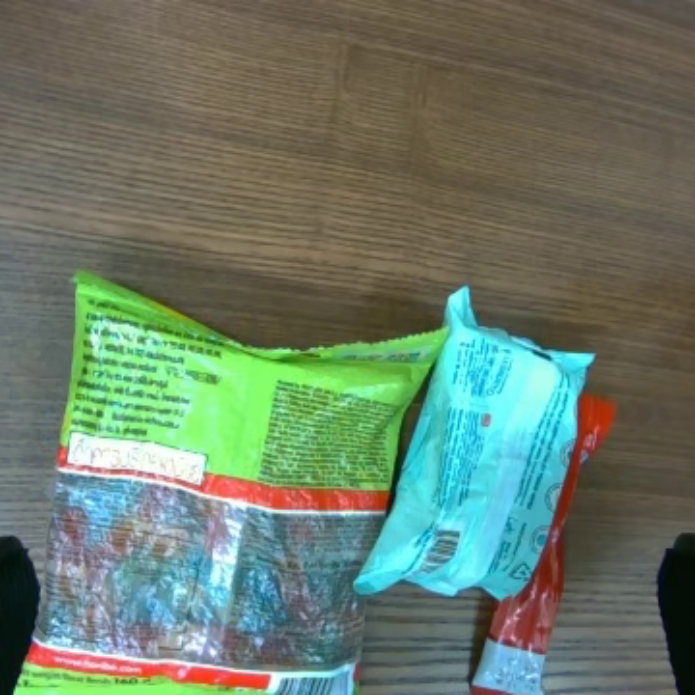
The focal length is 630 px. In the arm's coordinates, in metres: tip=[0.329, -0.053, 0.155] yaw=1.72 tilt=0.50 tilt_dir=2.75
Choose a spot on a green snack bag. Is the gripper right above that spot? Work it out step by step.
Green snack bag: pixel (226, 454)
Going straight down, the gripper lands at: (248, 427)
Gap right in the image ≈ -0.008 m
Gap up in the image ≈ -0.010 m
Image right, in the arm's axes = (cos(yaw), sin(yaw)) = (cos(1.72), sin(1.72)) = (-0.149, 0.989)
Image up, in the arm's axes = (-sin(yaw), cos(yaw)) = (-0.989, -0.149)
Move = gap right × image right + gap up × image up = -0.008 × (-0.149, 0.989) + (-0.010) × (-0.989, -0.149) = (0.011, -0.006) m
New position = tip + move = (0.329, -0.053) + (0.011, -0.006) = (0.340, -0.059) m
Distance to move = √(0.011² + (-0.006)²) = 0.013 m
Lined up (within 0.02 m)? 0.013 < 0.02, so yes
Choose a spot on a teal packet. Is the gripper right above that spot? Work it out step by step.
Teal packet: pixel (462, 539)
Going straight down, the gripper lands at: (248, 427)
Gap right in the image ≈ 0.083 m
Gap up in the image ≈ -0.047 m
Image right, in the arm's axes = (cos(yaw), sin(yaw)) = (cos(1.72), sin(1.72)) = (-0.149, 0.989)
Image up, in the arm's axes = (-sin(yaw), cos(yaw)) = (-0.989, -0.149)
Move = gap right × image right + gap up × image up = 0.083 × (-0.149, 0.989) + (-0.047) × (-0.989, -0.149) = (0.034, 0.089) m
New position = tip + move = (0.329, -0.053) + (0.034, 0.089) = (0.363, 0.036) m
Distance to move = √(0.034² + 0.089²) = 0.095 m
Lined up (within 0.02 m)? 0.095 ≥ 0.02, so no
